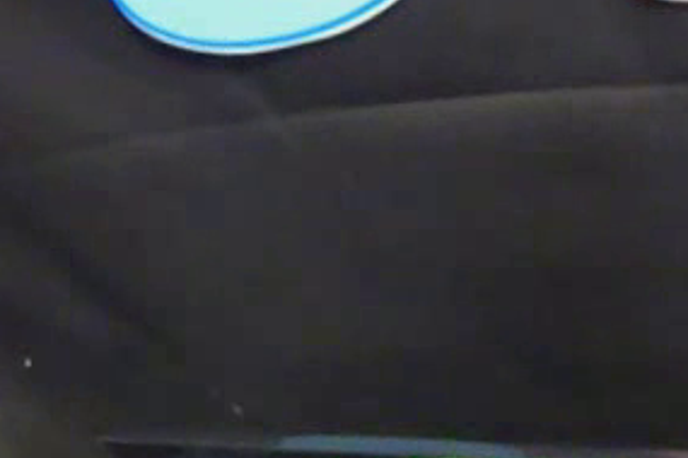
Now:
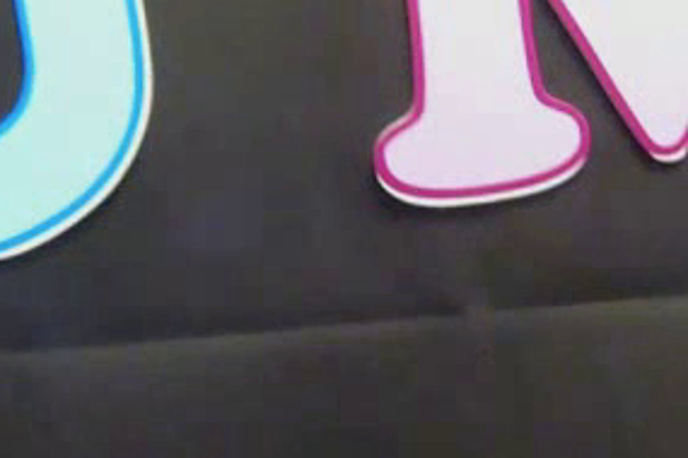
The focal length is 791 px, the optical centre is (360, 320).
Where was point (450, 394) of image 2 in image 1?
out of view
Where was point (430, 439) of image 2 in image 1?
[673, 192]
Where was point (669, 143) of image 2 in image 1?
out of view
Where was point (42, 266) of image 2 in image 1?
[355, 43]
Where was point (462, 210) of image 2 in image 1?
out of view
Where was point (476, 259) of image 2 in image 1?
out of view
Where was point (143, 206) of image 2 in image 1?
out of view
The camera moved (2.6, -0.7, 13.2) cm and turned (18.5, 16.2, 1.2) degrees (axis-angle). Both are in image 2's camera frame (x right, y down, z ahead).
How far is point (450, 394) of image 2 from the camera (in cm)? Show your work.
Same point in image 1: out of view, so can't triangulate
Depth by eye ~ 48.1 cm
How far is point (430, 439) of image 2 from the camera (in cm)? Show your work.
Same point in image 1: (673, 192)
Lens distortion: too large to triangulate
Depth by eye ~ 49.1 cm
